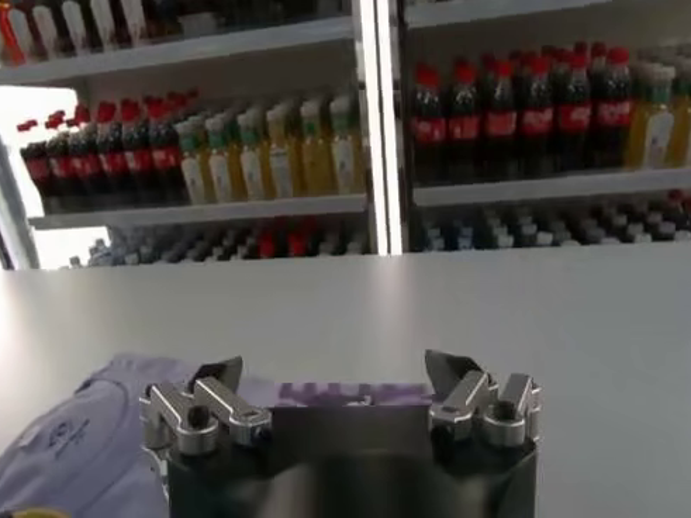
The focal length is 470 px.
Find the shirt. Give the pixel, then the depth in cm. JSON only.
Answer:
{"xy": [82, 438], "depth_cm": 29.6}

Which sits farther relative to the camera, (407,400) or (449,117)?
(449,117)

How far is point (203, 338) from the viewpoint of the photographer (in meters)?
0.402

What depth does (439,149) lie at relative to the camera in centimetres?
100.2

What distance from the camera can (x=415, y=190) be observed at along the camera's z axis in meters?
1.001

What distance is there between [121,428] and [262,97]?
1145 millimetres

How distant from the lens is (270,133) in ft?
3.399

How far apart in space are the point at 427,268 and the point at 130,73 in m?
1.262

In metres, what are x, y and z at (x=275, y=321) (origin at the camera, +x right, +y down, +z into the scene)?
(-0.064, 0.056, 0.418)

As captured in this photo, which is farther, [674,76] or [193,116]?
[193,116]

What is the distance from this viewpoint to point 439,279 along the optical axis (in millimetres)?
459

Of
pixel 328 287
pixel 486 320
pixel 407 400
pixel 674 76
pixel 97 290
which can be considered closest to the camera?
pixel 407 400

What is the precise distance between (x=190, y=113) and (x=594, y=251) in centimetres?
100.8

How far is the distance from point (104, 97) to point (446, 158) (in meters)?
1.067

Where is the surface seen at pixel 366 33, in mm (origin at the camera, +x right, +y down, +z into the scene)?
(36, -393, 818)

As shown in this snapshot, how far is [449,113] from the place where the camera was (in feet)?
3.228

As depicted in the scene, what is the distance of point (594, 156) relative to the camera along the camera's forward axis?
979mm

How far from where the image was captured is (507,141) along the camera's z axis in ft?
3.212
